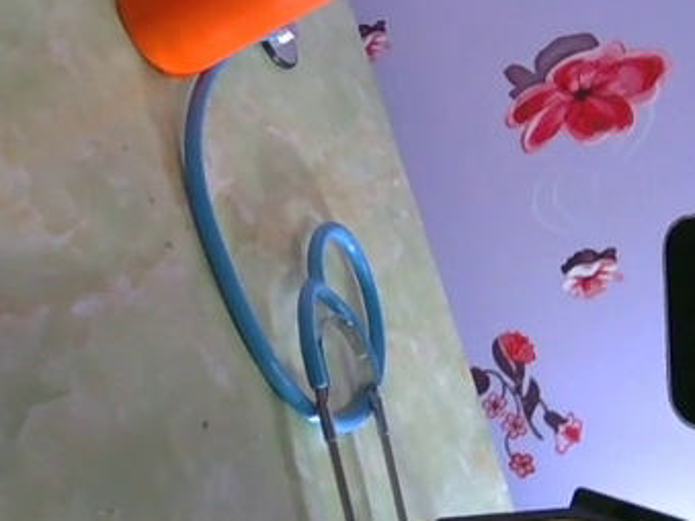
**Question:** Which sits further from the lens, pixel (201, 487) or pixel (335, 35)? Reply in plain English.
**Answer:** Of pixel (335, 35) and pixel (201, 487), the one farther from the camera is pixel (335, 35).

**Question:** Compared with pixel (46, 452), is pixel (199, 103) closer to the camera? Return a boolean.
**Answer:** False

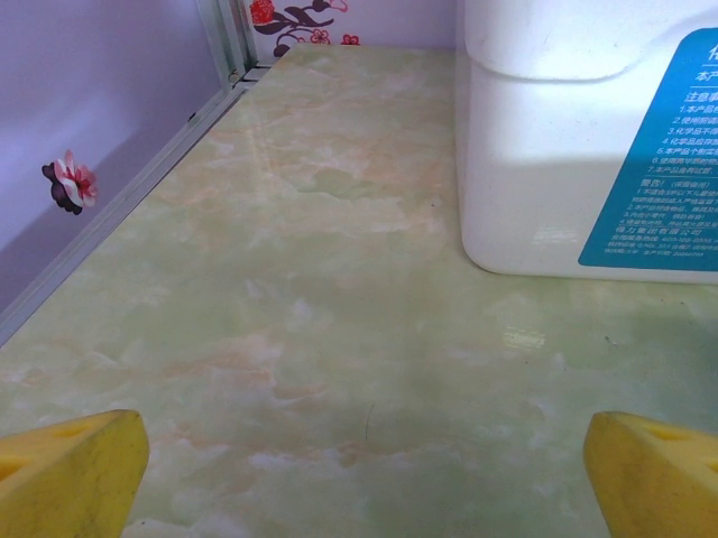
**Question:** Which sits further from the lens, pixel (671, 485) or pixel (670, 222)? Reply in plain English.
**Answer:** Of pixel (670, 222) and pixel (671, 485), the one farther from the camera is pixel (670, 222).

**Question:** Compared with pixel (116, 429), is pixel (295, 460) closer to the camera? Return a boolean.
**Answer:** False

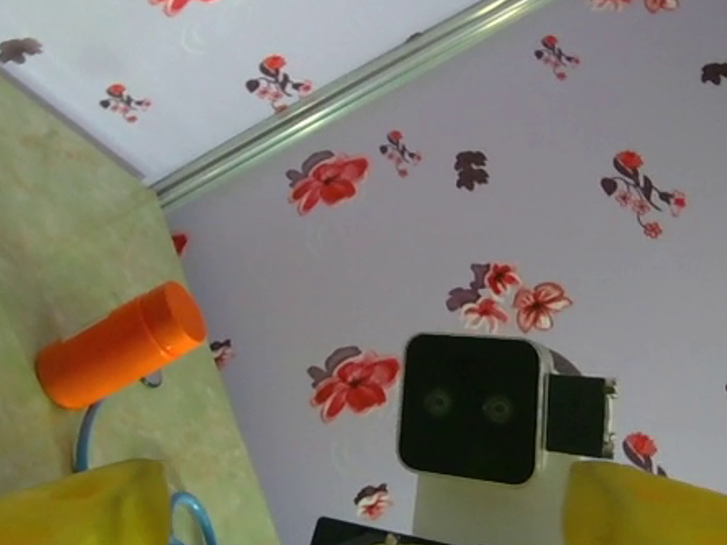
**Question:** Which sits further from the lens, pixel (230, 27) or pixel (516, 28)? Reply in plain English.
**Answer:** Of pixel (516, 28) and pixel (230, 27), the one farther from the camera is pixel (516, 28).

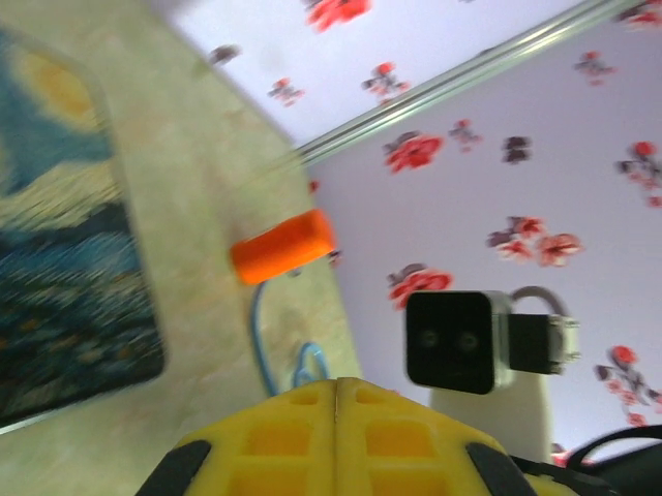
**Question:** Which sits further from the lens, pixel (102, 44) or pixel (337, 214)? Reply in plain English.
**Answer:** Of pixel (337, 214) and pixel (102, 44), the one farther from the camera is pixel (337, 214).

